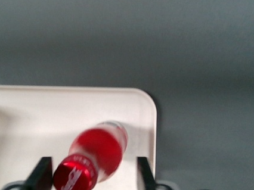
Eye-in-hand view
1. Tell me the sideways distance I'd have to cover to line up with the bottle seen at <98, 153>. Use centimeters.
Right: 0.4 cm
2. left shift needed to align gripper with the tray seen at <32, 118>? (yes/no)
Yes
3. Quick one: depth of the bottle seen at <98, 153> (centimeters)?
17.8 cm
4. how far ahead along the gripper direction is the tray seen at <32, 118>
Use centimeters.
19.9 cm
